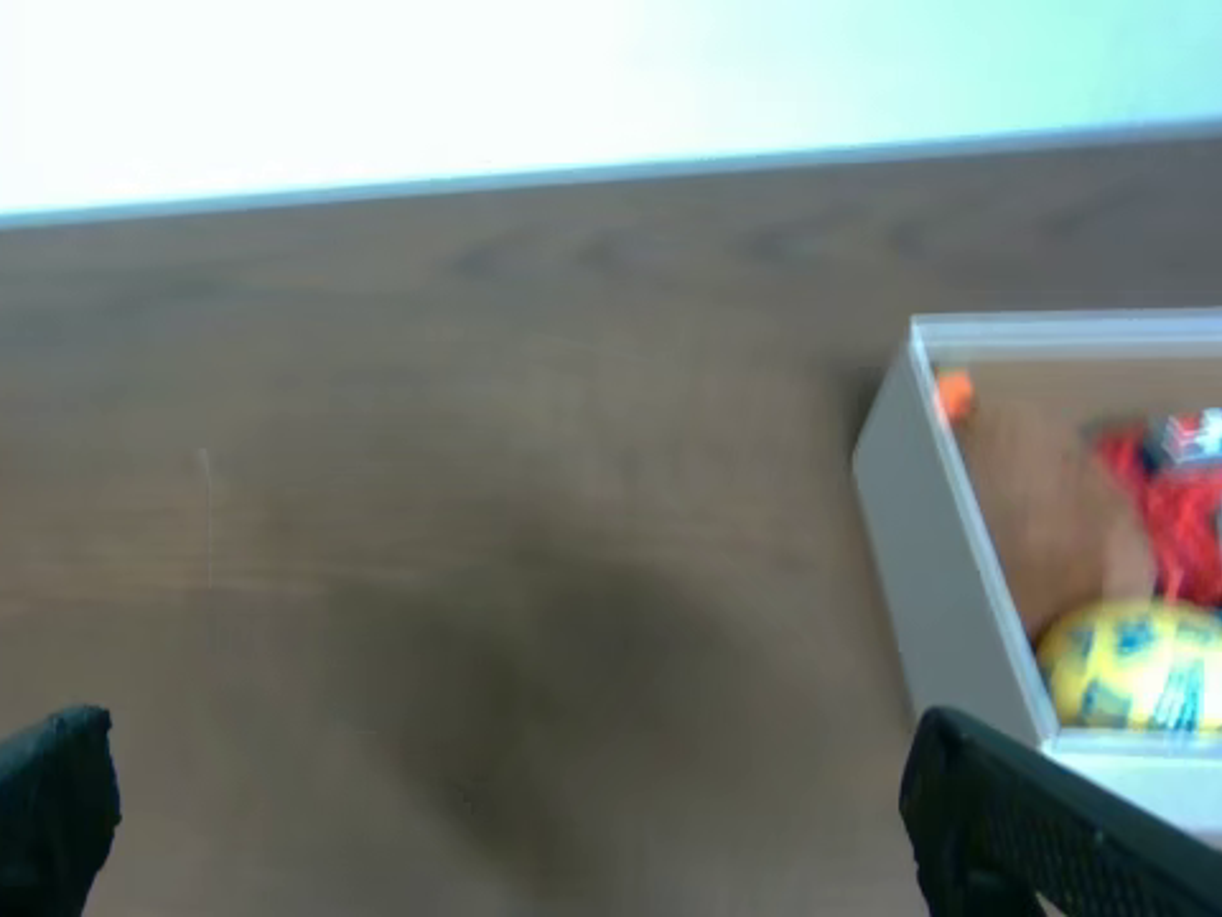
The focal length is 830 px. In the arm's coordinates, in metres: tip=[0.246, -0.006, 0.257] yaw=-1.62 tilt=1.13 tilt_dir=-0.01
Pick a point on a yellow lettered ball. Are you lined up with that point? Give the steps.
Yellow lettered ball: pixel (1149, 666)
Going straight down, the gripper lands: below the image
Gap right in the image ~ 0.206 m
Gap up in the image ~ 0.084 m
Image right, in the arm's axes = (cos(yaw), sin(yaw)) = (cos(-1.62), sin(-1.62)) = (-0.049, -0.999)
Image up, in the arm's axes = (-sin(yaw), cos(yaw)) = (0.999, -0.049)
Move = gap right * image right + gap up * image up = 0.206 * (-0.049, -0.999) + 0.084 * (0.999, -0.049) = (0.074, -0.210) m
New position = tip + move = (0.246, -0.006) + (0.074, -0.210) = (0.320, -0.216) m
Distance to move = sqrt(0.074**2 + (-0.210)**2) = 0.223 m
Lined up (within 0.02 m)? 0.223 >= 0.02, so no
